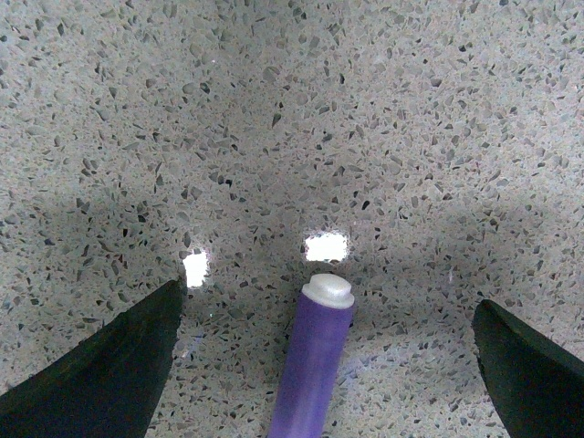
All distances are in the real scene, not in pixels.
range point <460, 86> to point <403, 387>: 9.1 cm
3D dist point <552, 318> to point <57, 338>: 14.9 cm
distance between point <92, 134> and point <195, 372>: 7.2 cm
point <460, 86> camera distance: 10.3 cm
camera range to point <57, 338>: 10.0 cm
point <92, 134> z-depth: 9.5 cm
range to point <552, 318>: 11.5 cm
